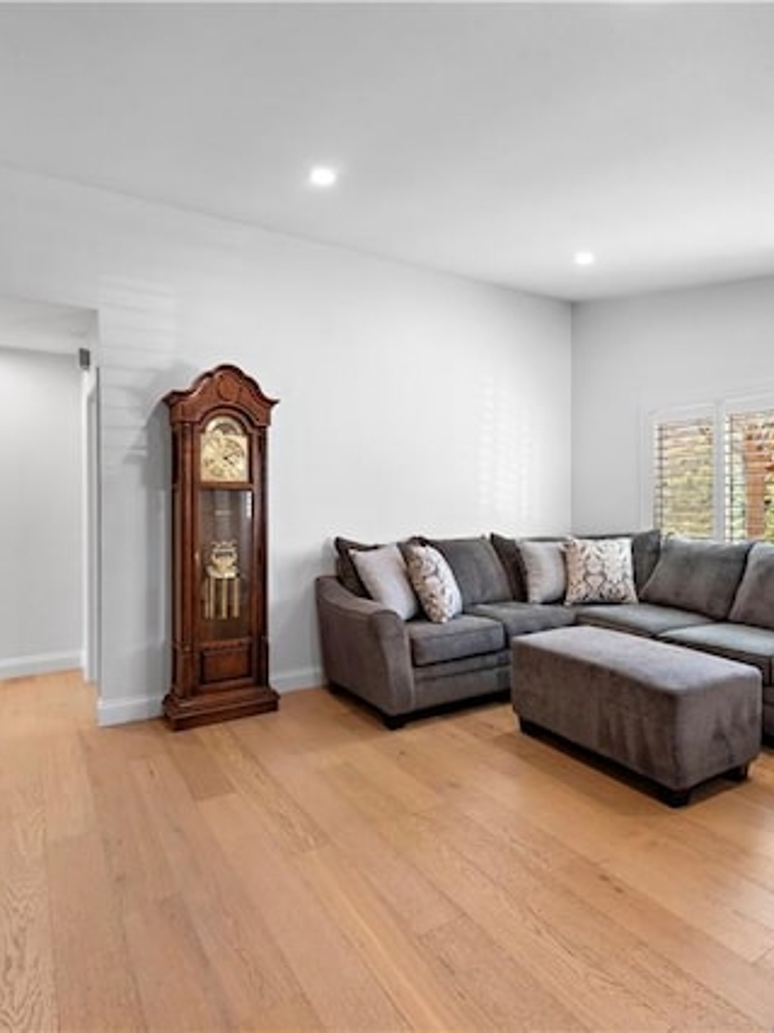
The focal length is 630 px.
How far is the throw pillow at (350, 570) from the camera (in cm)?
386.8
